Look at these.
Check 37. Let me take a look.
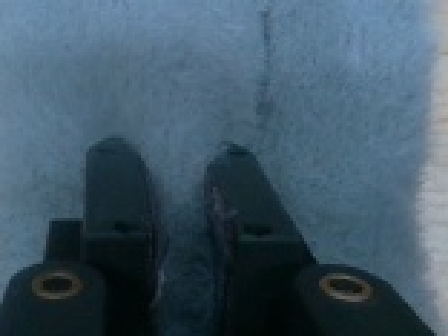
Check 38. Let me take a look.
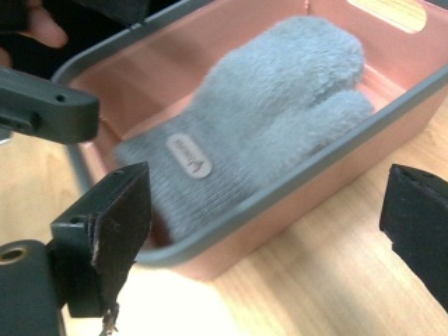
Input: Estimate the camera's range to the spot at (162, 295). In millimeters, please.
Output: 219 mm
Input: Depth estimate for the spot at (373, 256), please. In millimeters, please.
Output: 204 mm
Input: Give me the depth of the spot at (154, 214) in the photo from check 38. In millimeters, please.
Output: 180 mm
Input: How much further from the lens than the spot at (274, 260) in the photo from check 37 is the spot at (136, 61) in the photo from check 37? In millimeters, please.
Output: 42 mm
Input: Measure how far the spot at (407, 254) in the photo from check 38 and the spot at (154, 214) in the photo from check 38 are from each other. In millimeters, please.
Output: 134 mm
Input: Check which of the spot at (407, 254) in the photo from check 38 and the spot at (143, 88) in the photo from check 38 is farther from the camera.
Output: the spot at (143, 88) in the photo from check 38
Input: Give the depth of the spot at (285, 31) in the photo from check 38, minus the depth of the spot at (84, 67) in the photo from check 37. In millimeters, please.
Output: 120 mm
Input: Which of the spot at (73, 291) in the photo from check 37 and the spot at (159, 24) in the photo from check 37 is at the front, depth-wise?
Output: the spot at (73, 291) in the photo from check 37
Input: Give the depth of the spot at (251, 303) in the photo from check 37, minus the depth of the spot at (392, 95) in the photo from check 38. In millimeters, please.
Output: -187 mm
